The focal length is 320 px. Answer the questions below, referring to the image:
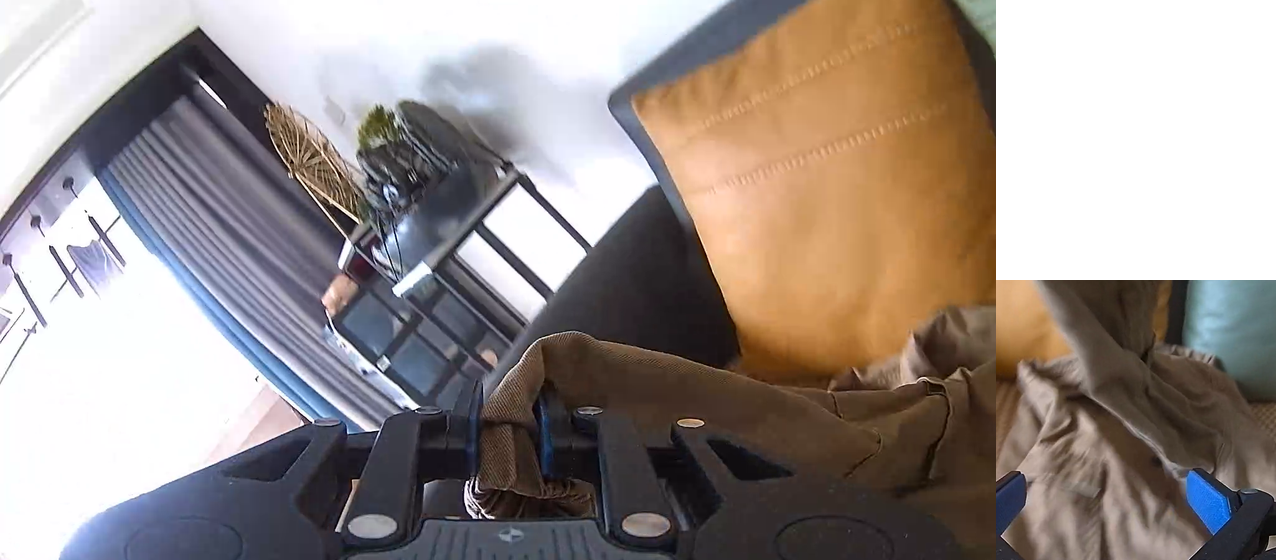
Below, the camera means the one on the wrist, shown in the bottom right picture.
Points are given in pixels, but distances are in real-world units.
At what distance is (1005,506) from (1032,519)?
153 mm

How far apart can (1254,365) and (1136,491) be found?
1.225 feet

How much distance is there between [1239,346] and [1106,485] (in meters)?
0.373

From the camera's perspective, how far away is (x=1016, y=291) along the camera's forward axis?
1.445ft

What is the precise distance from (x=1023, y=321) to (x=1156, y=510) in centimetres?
34.3

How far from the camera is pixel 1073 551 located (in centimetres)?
23.4

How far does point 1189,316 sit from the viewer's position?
1.825ft

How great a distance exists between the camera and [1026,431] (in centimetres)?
36.2

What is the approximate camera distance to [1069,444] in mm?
328

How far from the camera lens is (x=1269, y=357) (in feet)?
1.831

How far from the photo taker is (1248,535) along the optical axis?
75 millimetres

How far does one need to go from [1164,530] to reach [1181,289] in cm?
42.6

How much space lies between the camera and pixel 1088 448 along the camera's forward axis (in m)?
0.332

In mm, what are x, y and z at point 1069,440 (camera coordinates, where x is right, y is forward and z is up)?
(-69, 332, -21)

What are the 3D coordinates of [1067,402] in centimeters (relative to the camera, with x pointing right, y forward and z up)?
(-8.1, 38.0, 2.1)

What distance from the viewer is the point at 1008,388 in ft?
1.519

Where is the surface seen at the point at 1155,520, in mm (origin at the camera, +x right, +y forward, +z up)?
(18, 282, -90)
